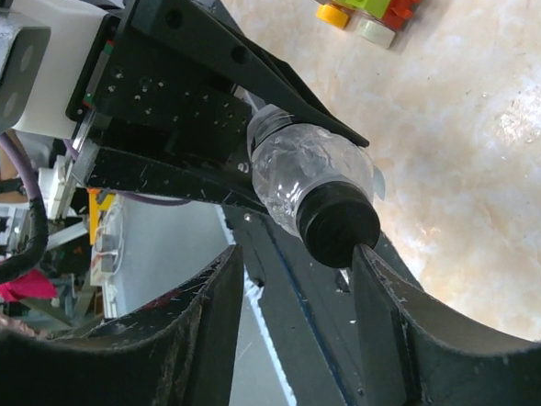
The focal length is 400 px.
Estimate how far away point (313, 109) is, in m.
0.198
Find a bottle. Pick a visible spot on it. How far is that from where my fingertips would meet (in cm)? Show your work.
Where the fingertips would meet: pixel (299, 251), depth ~ 14.9 cm
Bottle: pixel (313, 171), depth ~ 16.2 cm
Forward = object depth - fingertip depth = 16.2 - 14.9 = 1.3 cm
Right of the fingertips ~ 0.6 cm
Down from the fingertips ~ -3.1 cm
Total distance = sqrt(forward**2 + right**2 + down**2) = sqrt(1.3**2 + 0.6**2 + (-3.1)**2) = 3.4 cm
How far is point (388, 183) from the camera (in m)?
0.290
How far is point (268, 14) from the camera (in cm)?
46.0
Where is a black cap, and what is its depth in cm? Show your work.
Position in the image: (337, 220)
Opposite edges: (305, 246), (368, 201)
Apparent span = sqrt((368 - 305)**2 + (246 - 201)**2) = 77 px
Physical span ~ 2.8 cm
Distance from the camera = focal length * physical span / apparent span = 400 * 2.8 / 77 = 14.5 cm
